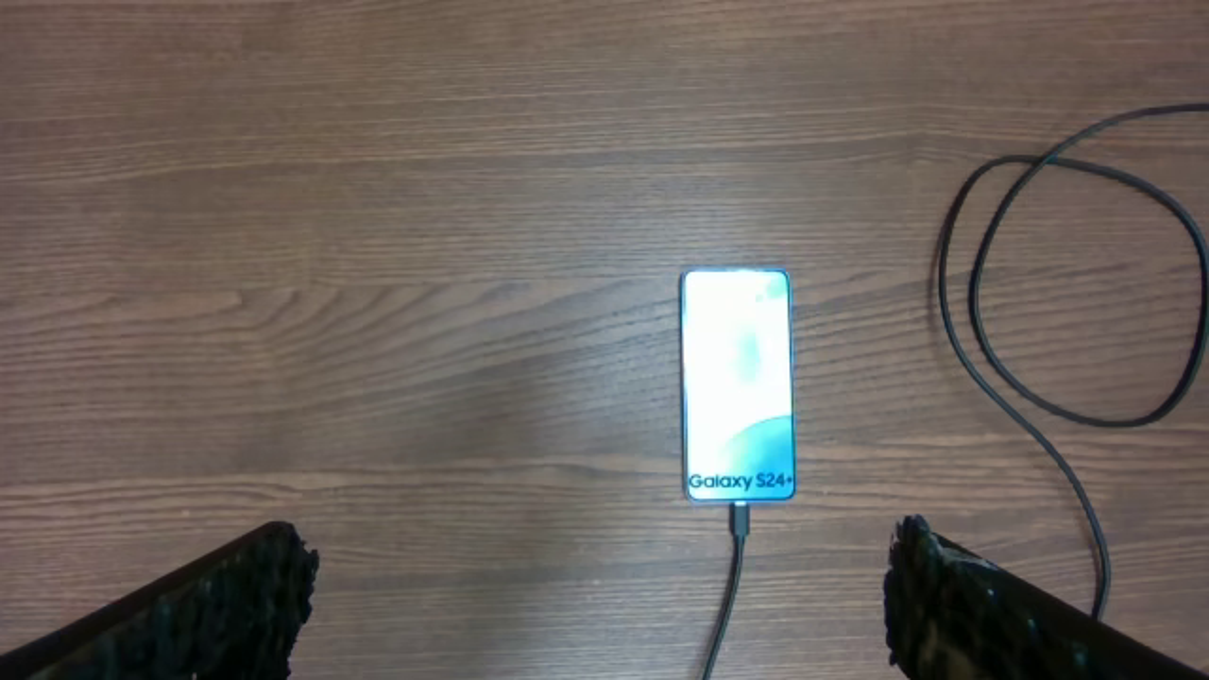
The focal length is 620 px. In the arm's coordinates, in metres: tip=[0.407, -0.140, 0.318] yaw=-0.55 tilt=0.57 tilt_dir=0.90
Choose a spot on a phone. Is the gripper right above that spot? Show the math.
Phone: pixel (737, 308)
Where the gripper would land: (567, 444)
Error right in the picture ≈ 0.114 m
Error up in the picture ≈ 0.092 m
Picture right, in the arm's axes = (cos(yaw), sin(yaw)) = (cos(-0.55), sin(-0.55)) = (0.853, -0.523)
Picture up, in the arm's axes = (-sin(yaw), cos(yaw)) = (0.523, 0.853)
Move = error right × picture right + error up × picture up = 0.114 × (0.853, -0.523) + 0.092 × (0.523, 0.853) = (0.145, 0.019) m
Goal = tip + move = (0.407, -0.140) + (0.145, 0.019) = (0.552, -0.121) m
Length of the move = √(0.145² + 0.019²) = 0.146 m
Lined up (within 0.02 m)? 0.146 ≥ 0.02, so no
